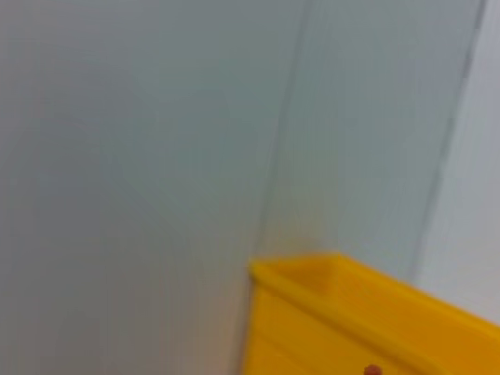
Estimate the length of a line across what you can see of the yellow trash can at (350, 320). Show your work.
True size ≈ 20.5 cm
Opposite edges: (249, 320), (484, 320)
Apparent size = 484 - 249 = 235 px
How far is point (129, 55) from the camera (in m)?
0.36
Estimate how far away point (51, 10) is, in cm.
31.7
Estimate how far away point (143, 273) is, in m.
0.42
